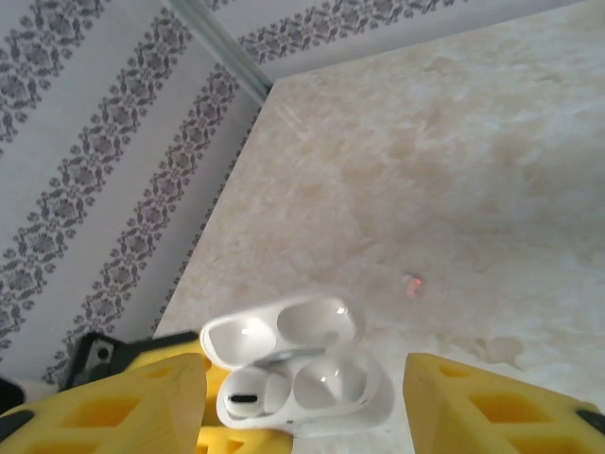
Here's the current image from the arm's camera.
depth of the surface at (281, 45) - 28 in
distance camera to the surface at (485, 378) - 3 in
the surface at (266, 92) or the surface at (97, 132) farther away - the surface at (266, 92)
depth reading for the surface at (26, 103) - 21 in
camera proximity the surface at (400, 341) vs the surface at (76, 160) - the surface at (400, 341)
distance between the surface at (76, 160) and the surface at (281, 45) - 17 in
